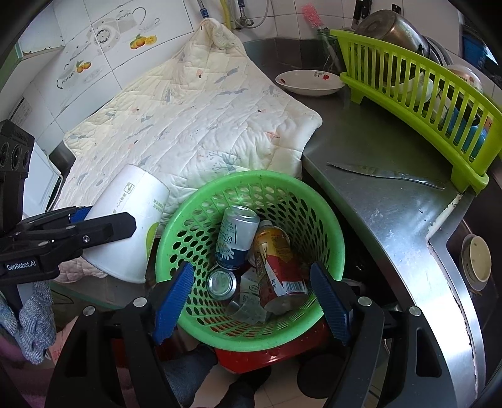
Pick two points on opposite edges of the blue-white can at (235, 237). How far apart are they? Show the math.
Physical size ~ 6.1 cm
Opposite edges: (219, 232), (252, 243)
Size in pixels = sqrt((252 - 219)**2 + (243 - 232)**2) = 35 px
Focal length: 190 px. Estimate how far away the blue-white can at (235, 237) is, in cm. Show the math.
Distance from the camera = focal length * physical size / size in pixels = 190 * 6.1 / 35 = 33.1 cm
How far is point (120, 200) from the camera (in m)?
0.12
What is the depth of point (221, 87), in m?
0.47
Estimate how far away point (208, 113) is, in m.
0.40
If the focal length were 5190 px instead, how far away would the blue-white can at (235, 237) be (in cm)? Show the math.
Distance from the camera = focal length * physical size / size in pixels = 5190 * 6.1 / 35 = 904.5 cm
